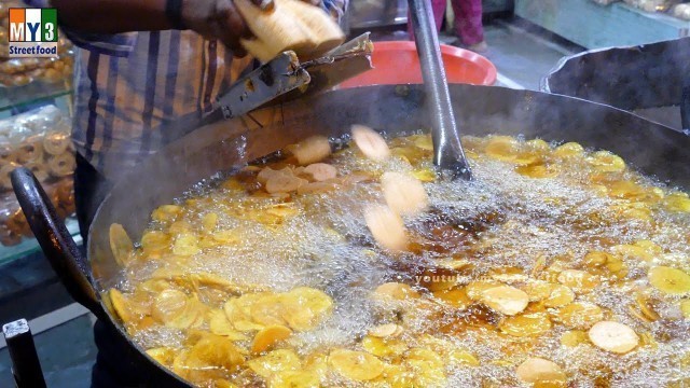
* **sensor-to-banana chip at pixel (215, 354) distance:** 86 cm
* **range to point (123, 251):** 99 cm
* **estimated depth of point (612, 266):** 97 cm
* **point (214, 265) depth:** 99 cm
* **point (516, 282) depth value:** 94 cm
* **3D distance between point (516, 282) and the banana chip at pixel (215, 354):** 30 cm
